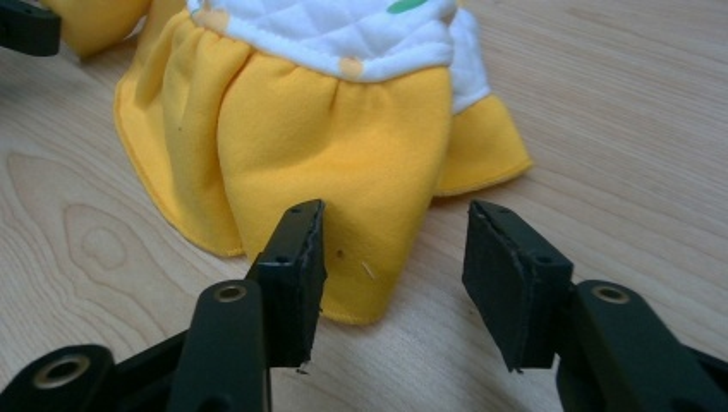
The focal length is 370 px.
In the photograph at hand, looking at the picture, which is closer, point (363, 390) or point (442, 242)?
point (363, 390)

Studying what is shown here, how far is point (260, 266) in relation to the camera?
0.227ft

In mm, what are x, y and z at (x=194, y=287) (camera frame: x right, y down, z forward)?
(-59, 29, 130)

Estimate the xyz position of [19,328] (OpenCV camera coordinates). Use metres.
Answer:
(-0.119, 0.043, 0.129)

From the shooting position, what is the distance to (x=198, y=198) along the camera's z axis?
0.120 metres

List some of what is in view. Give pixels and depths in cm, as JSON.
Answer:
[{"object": "yellow hem", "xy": [370, 249], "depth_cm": 9.4}]

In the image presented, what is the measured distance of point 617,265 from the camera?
0.384 ft

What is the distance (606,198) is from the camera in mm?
130

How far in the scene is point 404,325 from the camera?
115 millimetres

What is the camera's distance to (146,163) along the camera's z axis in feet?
0.531

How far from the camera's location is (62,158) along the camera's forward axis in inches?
6.84

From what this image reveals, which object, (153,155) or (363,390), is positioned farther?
(153,155)

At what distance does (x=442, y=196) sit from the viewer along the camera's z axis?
13.9 centimetres

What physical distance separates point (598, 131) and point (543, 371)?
97 millimetres

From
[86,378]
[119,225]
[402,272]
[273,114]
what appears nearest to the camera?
[86,378]

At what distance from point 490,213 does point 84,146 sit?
187mm

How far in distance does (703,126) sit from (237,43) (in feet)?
0.559

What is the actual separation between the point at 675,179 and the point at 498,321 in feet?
0.333
